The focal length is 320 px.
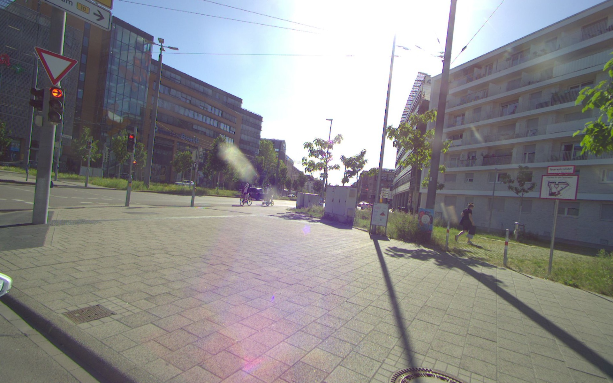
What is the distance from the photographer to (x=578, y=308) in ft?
16.9

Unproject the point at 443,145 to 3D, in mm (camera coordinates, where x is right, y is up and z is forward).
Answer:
(6011, 2326, 13944)

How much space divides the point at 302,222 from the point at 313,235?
4506 millimetres

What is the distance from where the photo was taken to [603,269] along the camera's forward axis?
8.16 metres

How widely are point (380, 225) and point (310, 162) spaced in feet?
41.5

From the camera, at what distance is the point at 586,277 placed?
25.2ft

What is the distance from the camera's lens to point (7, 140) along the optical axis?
4078 centimetres

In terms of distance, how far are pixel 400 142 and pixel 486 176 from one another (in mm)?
29512

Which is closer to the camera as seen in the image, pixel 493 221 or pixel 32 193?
pixel 32 193

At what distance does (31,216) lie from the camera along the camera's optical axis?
872 centimetres

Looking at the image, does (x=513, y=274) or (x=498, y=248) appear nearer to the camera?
(x=513, y=274)

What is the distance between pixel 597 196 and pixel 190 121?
78.2 m

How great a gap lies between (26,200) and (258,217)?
905 centimetres

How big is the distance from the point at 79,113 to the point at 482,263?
235 ft

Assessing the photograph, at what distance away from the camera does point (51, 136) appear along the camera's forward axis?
5139cm

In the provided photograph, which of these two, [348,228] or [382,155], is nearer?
[382,155]

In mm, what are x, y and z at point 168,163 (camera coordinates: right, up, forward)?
(-33502, 8527, 75850)

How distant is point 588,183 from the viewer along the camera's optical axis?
28.6m

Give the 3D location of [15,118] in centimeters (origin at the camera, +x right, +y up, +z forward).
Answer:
(-4413, 1181, 4750)

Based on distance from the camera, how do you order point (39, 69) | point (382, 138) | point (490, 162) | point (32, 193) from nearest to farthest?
point (39, 69)
point (382, 138)
point (32, 193)
point (490, 162)

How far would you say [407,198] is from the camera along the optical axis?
56489 millimetres

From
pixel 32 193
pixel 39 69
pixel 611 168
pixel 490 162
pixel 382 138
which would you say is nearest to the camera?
pixel 39 69

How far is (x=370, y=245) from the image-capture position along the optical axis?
31.8 ft
